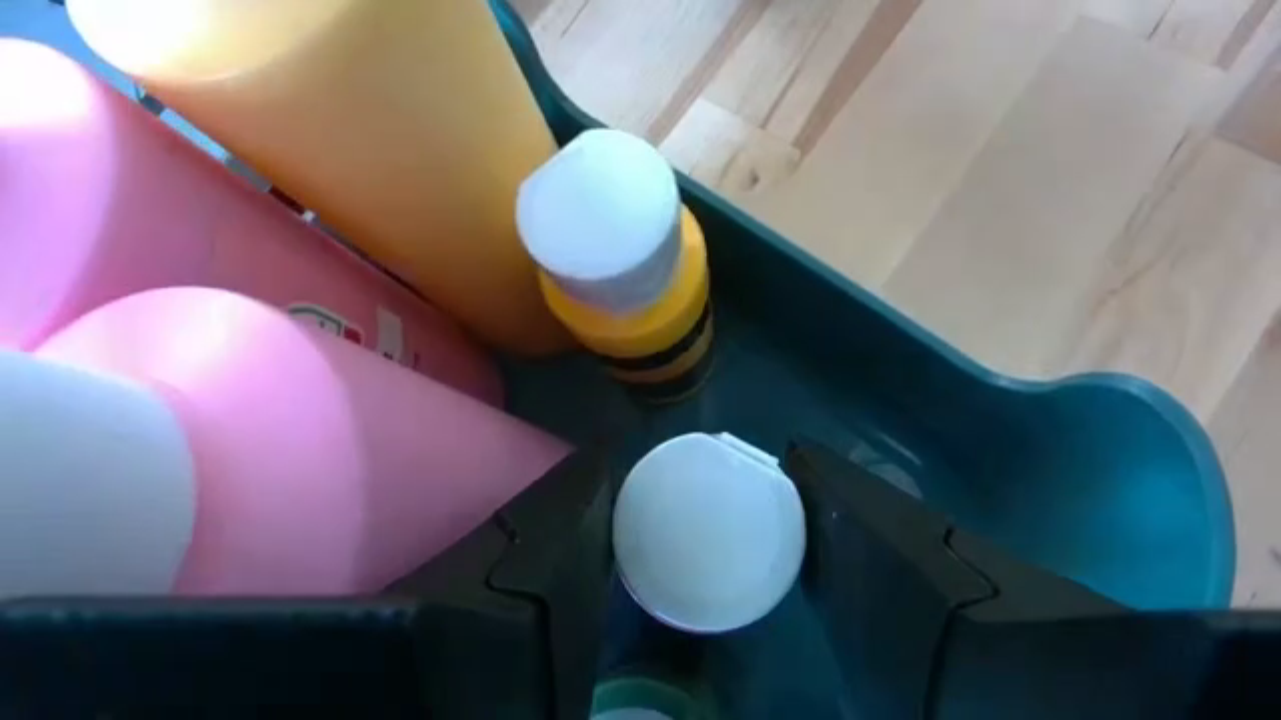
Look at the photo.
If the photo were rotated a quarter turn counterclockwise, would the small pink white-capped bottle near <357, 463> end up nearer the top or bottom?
Bottom.
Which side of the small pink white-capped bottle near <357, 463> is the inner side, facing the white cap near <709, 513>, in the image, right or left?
Right.
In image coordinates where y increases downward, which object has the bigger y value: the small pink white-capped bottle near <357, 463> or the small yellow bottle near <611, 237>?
The small pink white-capped bottle.
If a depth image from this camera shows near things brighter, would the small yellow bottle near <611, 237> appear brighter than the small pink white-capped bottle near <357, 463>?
No.
